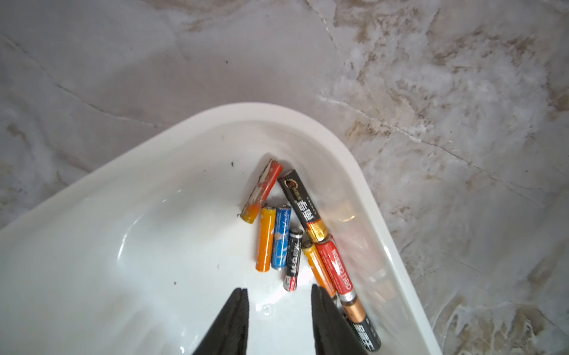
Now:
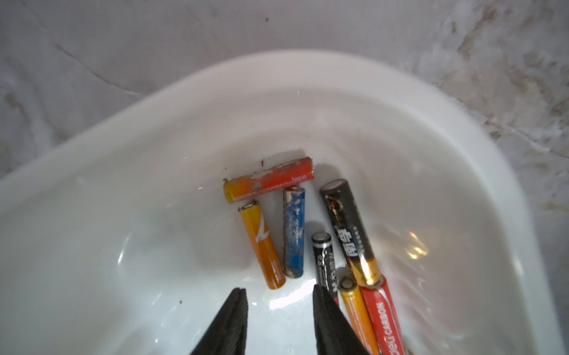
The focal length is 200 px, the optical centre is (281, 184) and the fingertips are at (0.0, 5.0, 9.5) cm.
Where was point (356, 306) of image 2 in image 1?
[314, 259]
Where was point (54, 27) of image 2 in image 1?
[54, 70]
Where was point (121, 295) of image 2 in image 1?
[121, 283]
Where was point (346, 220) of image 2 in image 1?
[301, 195]
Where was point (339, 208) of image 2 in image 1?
[296, 186]
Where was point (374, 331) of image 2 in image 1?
[329, 274]
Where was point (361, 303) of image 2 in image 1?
[317, 255]
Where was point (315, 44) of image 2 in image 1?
[263, 78]
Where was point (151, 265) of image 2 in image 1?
[148, 254]
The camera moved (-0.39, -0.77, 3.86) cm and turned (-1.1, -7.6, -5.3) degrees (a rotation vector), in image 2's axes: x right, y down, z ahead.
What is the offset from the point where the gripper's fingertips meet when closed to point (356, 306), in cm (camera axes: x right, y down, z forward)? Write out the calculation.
Same point in image 1: (314, 259)
Lens distortion: small
With the camera's turn undone = (314, 259) rotated by (1.1, 7.6, 5.3) degrees = (334, 261)
Parallax in y = 261 − 306 = -45 px
Pixels from centre = 261 − 184 = 77 px
Depth = (focal length × move down − pixels from centre × move ahead) ÷ parallax = (200 × (-0.77) − 77 × 3.86) ÷ (-45) = (-154 − 297.22) ÷ (-45) = -451.22 ÷ (-45) = 10.0 cm
Right of the camera ≈ 3.8 cm
Down from the camera ≈ 5.7 cm
Offset = (right, down, depth) − fingertips = (3.8, 5.7, 10.0) − (0.0, 5.0, 9.5) = (3.8, 0.7, 0.5) cm
If I closed now, would that point be between the fingertips? maybe
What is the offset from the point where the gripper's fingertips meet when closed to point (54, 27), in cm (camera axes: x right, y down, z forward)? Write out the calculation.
Same point in image 1: (54, 70)
Lens distortion: small
With the camera's turn undone = (54, 70) rotated by (1.1, 7.6, 5.3) degrees = (115, 62)
Parallax in x = 115 − 54 = 61 px
Pixels from centre = 115 − 281 = -166 px
Depth = (focal length × move right − pixels from centre × move ahead) ÷ parallax = (200 × (-0.39) − (-166) × 3.86) ÷ 61 = (-78 − (-640.76)) ÷ 61 = 562.76 ÷ 61 = 9.2 cm
Right of the camera ≈ -10.4 cm
Down from the camera ≈ -6.9 cm
Offset = (right, down, depth) − fingertips = (-10.4, -6.9, 9.2) − (0.0, 5.0, 9.5) = (-10.4, -11.9, -0.3) cm
If I closed now, would that point be between the fingertips? no
